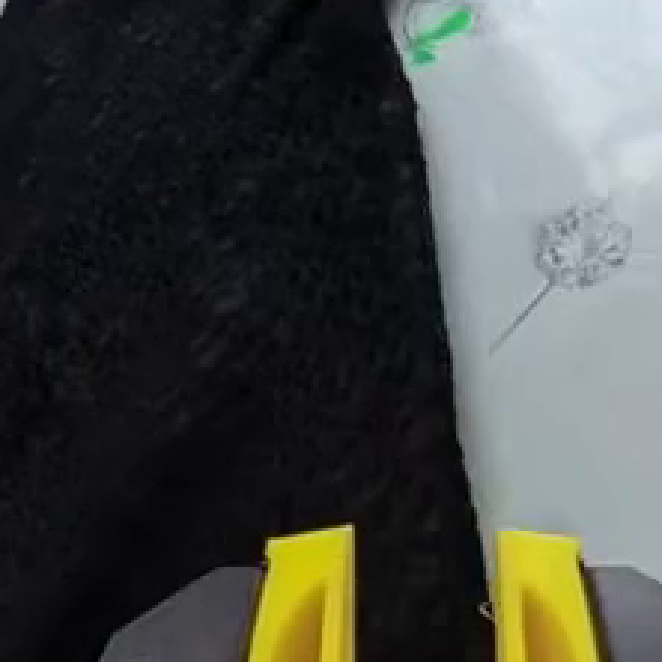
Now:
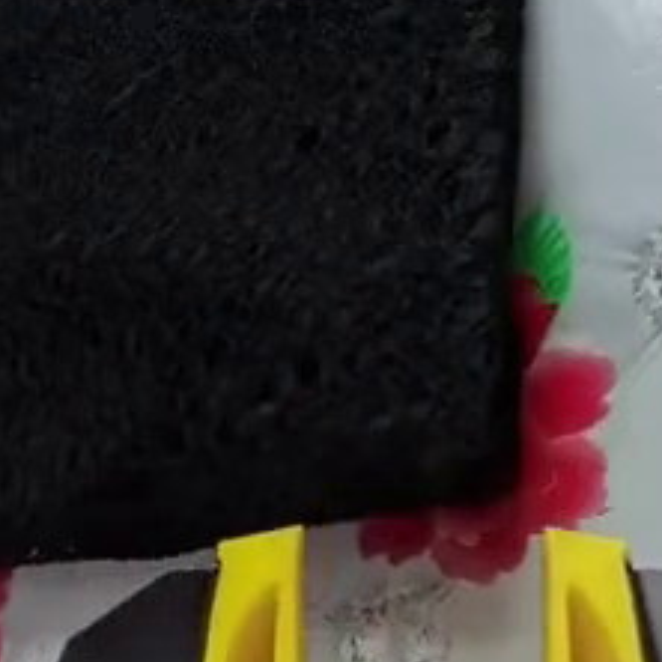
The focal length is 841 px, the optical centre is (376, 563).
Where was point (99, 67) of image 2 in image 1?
[128, 337]
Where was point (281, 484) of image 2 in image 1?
out of view
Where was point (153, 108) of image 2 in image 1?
[184, 398]
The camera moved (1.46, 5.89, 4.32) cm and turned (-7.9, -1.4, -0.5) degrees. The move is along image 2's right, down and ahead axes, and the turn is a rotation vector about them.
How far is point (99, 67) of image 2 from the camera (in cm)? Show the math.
Match in image 1: (128, 337)
Lens distortion: too large to triangulate
Depth ~ 32.3 cm
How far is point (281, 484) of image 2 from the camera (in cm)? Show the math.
Match in image 1: out of view, so can't triangulate
Depth ~ 23.0 cm
